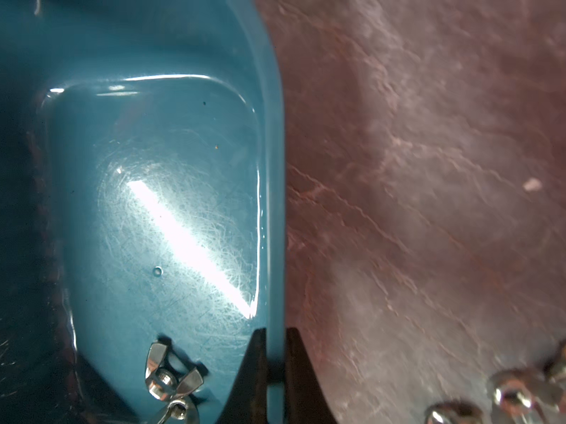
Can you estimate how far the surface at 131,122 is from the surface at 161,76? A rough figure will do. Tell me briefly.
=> Just about 0.03 m.
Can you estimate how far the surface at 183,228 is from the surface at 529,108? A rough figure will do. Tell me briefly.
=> Just about 0.19 m.
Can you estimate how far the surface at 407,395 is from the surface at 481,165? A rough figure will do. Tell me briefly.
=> Just about 0.13 m.
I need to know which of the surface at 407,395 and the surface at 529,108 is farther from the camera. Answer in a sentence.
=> My answer is the surface at 407,395.
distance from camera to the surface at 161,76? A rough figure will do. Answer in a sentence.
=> I'd estimate 0.13 m.
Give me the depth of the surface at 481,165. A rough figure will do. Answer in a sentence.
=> I'd say 0.13 m.
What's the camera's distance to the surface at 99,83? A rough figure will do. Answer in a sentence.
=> It's about 0.13 m away.
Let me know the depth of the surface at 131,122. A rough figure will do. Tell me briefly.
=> Somewhere near 0.13 m.
